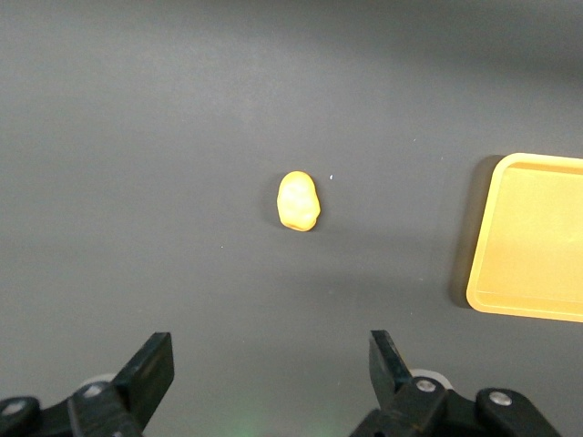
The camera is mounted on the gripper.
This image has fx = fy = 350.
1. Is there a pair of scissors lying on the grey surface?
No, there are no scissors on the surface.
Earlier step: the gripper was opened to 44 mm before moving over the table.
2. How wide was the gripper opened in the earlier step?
44 mm
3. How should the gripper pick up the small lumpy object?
Gently, across its narrower sides
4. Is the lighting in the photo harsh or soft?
Fairly soft, with blurry shadows
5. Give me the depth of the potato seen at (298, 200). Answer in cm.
53.7 centimetres, roughly.
